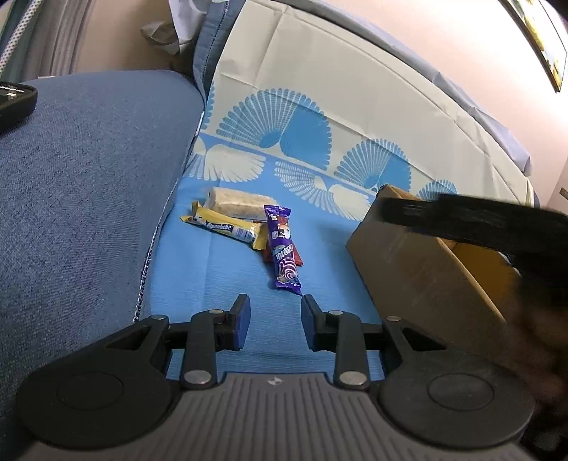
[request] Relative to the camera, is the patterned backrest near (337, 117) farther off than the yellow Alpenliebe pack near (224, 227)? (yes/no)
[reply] yes
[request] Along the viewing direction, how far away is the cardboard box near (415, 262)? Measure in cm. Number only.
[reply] 29.2
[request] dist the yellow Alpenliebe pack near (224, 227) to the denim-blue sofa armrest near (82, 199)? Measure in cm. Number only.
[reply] 24.9
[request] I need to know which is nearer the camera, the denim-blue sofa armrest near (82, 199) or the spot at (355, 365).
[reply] spot at (355, 365)
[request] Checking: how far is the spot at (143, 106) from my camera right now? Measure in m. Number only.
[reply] 0.192
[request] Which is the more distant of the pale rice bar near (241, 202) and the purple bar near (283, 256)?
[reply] pale rice bar
